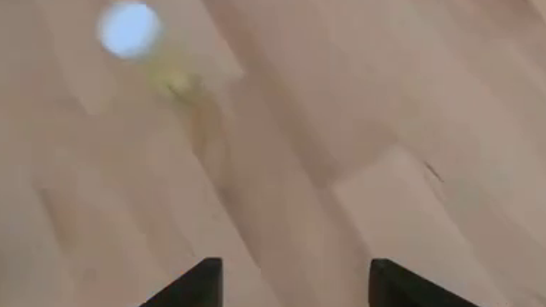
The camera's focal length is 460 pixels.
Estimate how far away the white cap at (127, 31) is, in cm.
21.0
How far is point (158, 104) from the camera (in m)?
0.27
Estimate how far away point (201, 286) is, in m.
0.09
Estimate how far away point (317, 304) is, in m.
0.23
